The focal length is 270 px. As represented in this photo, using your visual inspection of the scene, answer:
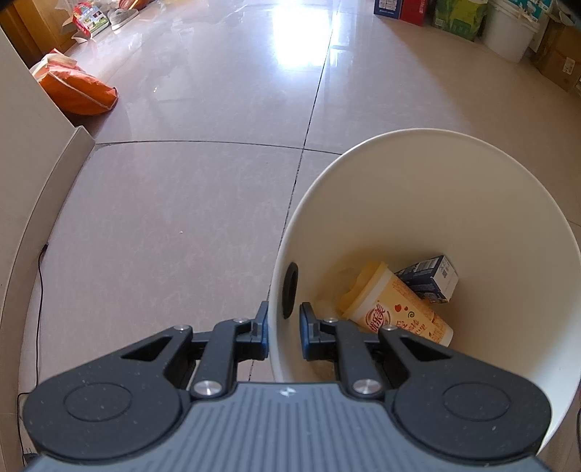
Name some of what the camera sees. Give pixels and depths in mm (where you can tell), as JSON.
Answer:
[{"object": "orange bag", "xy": [80, 90], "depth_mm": 432}, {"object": "white bucket", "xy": [512, 28]}, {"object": "white bin", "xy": [417, 203]}, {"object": "dark blue box", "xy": [429, 277]}, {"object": "yellow cup", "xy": [395, 309]}, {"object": "thin cable", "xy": [41, 293]}]

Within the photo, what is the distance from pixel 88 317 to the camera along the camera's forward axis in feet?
1.196

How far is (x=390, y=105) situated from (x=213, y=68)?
1.489 feet

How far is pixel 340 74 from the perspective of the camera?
0.551 meters

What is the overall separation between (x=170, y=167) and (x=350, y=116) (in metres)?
0.363

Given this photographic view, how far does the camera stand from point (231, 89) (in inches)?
21.21

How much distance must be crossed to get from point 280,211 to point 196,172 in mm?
173

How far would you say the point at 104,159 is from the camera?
487mm

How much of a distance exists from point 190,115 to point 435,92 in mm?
596

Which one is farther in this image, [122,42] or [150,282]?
[122,42]

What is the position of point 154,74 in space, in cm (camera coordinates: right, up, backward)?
(-38.4, 49.5, -60.0)

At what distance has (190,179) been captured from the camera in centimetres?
44.6

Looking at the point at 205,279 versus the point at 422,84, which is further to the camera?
the point at 422,84

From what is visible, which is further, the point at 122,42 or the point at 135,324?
the point at 122,42

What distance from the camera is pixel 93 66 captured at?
707 millimetres

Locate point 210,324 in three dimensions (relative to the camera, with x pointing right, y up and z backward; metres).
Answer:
(-0.106, -0.108, -0.356)

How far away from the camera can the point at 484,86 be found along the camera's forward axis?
0.567 metres

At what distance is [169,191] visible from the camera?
17.32 inches
